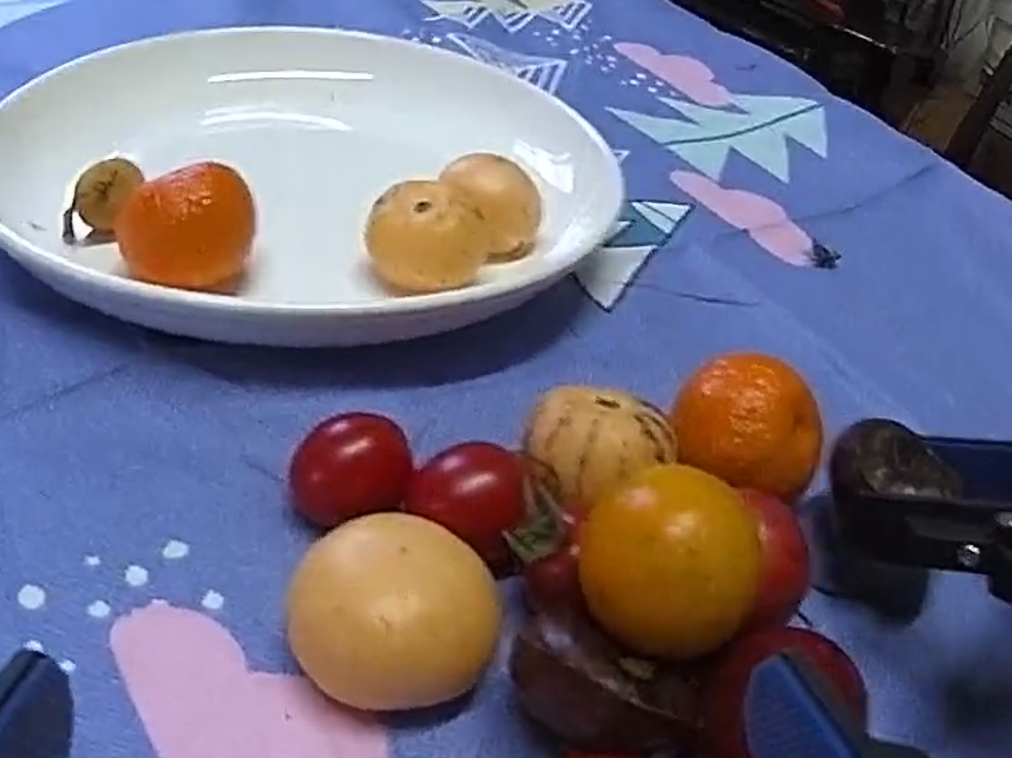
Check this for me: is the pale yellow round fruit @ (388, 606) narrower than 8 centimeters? yes
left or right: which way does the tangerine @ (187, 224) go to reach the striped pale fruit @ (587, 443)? right
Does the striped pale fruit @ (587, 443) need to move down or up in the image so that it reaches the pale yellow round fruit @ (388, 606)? down
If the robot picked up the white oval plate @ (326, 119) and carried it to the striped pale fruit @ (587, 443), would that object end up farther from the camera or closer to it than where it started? closer
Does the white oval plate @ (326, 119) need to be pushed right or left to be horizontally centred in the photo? right
